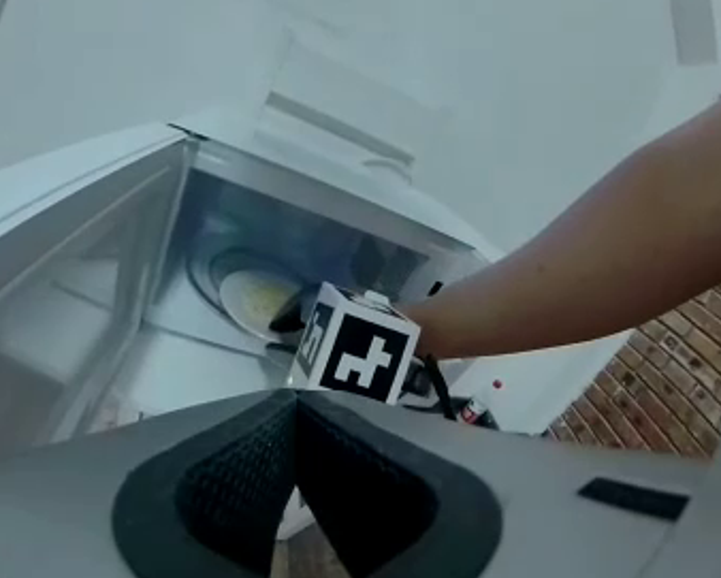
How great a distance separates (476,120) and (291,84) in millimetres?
394

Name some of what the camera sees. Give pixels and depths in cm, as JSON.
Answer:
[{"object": "plate", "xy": [244, 299], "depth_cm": 41.6}]

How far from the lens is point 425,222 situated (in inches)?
13.75

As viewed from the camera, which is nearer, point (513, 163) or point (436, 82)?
point (436, 82)

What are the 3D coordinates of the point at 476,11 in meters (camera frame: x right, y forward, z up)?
(0.259, 0.496, 0.528)

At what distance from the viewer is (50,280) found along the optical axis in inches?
3.84

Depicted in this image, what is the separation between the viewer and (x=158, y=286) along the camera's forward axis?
0.341 meters

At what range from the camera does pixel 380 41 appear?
19.24 inches

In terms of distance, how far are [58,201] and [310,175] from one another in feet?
0.716

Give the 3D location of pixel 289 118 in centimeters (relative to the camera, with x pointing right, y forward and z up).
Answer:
(-12.0, 51.2, 30.5)

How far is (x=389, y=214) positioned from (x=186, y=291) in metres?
0.265

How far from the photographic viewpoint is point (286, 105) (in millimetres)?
498

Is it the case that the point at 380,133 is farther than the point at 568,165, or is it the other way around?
the point at 568,165

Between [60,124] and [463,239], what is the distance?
73.0 cm

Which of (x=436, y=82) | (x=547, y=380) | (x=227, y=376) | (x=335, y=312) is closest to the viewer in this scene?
(x=335, y=312)

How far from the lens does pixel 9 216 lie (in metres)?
0.061

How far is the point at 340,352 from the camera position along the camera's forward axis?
21.3cm

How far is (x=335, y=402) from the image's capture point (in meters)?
0.105
